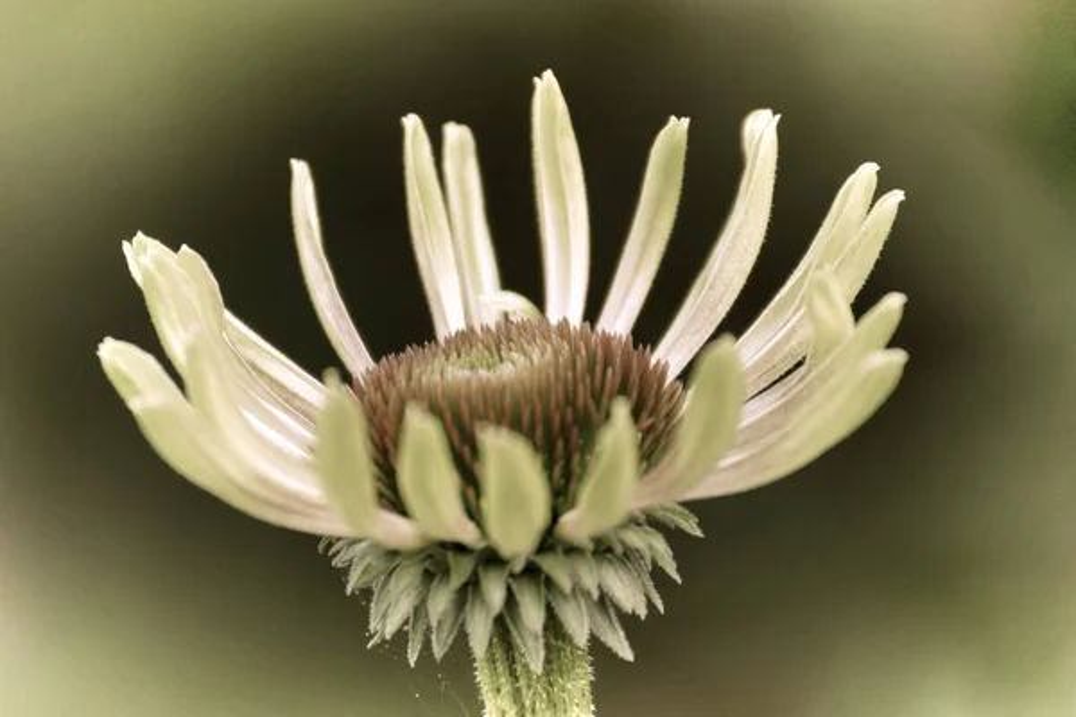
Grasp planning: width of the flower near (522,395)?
around 5.0 cm
